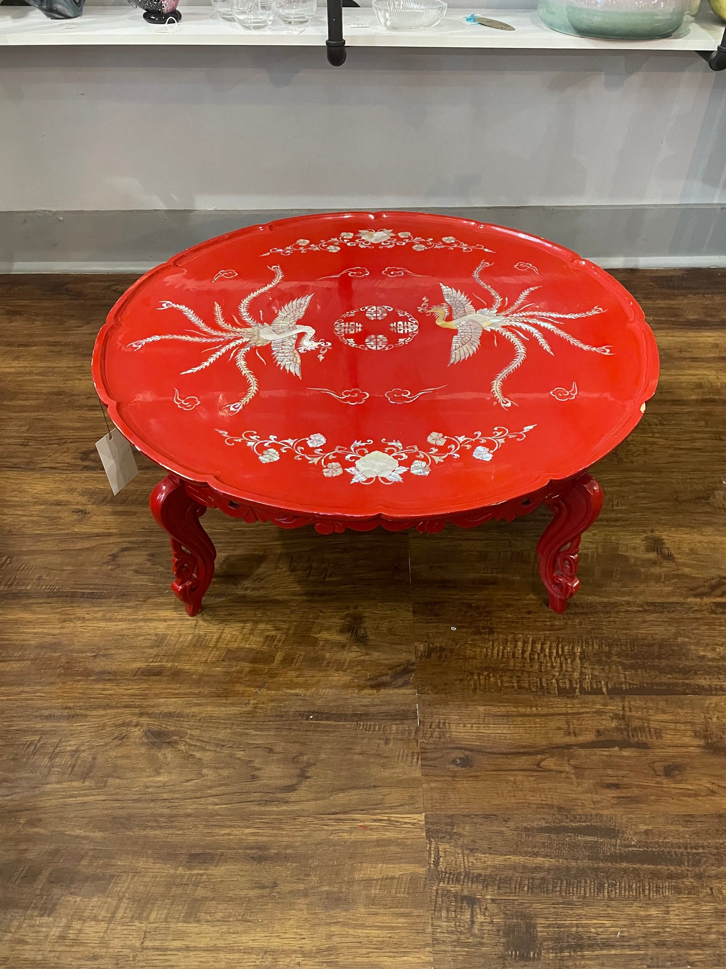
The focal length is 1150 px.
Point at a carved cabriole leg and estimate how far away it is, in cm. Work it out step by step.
Position in the image: (184, 541)
Endpoints: (169, 475), (200, 608)
Size in the image = sqrt((200 - 169)^2 + (608 - 475)^2) = 137 px
Actual size ≈ 19.4 cm
Depth = focal length * actual size / size in the image = 1150 * 19.4 / 137 = 162.8 cm
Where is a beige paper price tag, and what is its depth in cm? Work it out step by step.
Position in the image: (117, 459)
Endpoints: (109, 430), (123, 487)
Size in the image = sqrt((123 - 109)^2 + (487 - 430)^2) = 59 px
Actual size ≈ 8.1 cm
Depth = focal length * actual size / size in the image = 1150 * 8.1 / 59 = 157.9 cm
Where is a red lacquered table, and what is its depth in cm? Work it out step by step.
Position in the image: (376, 383)
Endpoints: (97, 383), (654, 379)
Size in the image = sqrt((654 - 97)^2 + (383 - 379)^2) = 557 px
Actual size ≈ 78.1 cm
Depth = focal length * actual size / size in the image = 1150 * 78.1 / 557 = 161.2 cm
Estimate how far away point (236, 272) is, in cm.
182.0
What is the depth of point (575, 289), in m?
1.777
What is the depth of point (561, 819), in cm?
147.5
